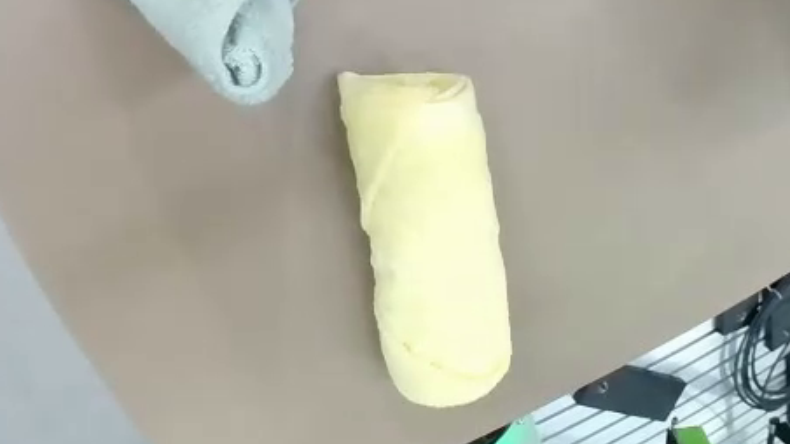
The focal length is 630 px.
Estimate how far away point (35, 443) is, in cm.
134.7
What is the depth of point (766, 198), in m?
0.508
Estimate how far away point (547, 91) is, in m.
0.419
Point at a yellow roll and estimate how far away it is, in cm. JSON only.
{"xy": [416, 131], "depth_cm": 33.6}
